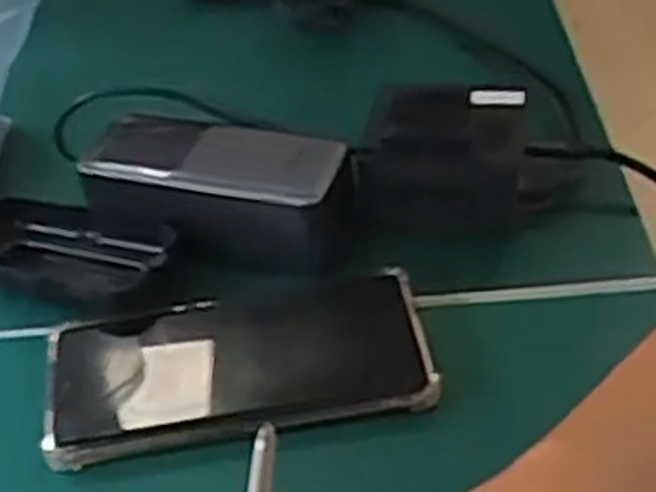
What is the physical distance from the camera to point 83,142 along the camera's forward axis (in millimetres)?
574

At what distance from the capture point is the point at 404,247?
0.536 meters

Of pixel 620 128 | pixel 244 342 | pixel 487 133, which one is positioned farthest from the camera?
pixel 620 128

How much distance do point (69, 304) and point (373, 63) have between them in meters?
0.367

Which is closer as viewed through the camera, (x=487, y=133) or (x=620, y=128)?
(x=487, y=133)

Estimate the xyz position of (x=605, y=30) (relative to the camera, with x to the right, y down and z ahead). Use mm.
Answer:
(138, -108, 542)

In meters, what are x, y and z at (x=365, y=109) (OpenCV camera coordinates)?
(0.028, -0.104, 0.822)

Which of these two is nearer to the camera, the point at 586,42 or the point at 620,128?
the point at 586,42

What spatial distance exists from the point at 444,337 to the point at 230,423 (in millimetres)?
118

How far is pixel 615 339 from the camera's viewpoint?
509mm

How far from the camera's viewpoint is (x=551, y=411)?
51.9 cm

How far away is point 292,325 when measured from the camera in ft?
1.593

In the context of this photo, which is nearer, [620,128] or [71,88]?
[620,128]

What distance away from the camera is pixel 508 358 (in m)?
0.508

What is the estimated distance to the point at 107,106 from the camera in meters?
0.556

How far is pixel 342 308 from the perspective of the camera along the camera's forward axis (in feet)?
1.606

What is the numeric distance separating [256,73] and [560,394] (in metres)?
0.362

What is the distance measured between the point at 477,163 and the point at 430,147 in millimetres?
23

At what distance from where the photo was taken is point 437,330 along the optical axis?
50.5 cm

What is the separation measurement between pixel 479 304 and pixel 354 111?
1.147 feet

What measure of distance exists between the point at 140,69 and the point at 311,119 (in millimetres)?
137

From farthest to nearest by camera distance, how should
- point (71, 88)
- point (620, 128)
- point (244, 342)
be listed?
1. point (71, 88)
2. point (620, 128)
3. point (244, 342)

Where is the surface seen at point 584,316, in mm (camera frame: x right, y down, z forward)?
(119, 33, 503)
